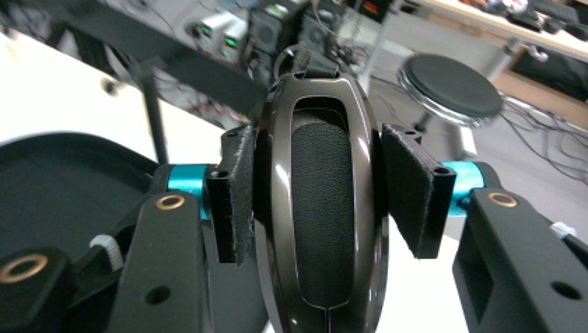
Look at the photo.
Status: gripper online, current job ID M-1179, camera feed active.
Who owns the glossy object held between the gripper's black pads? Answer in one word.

Unknown

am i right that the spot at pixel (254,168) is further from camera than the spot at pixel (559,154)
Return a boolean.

False

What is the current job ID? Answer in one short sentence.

The current job ID is M-1179.

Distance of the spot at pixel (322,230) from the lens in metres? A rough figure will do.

0.10 m.

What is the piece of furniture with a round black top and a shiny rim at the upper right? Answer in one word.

Stool

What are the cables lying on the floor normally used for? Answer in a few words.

Carrying power or data

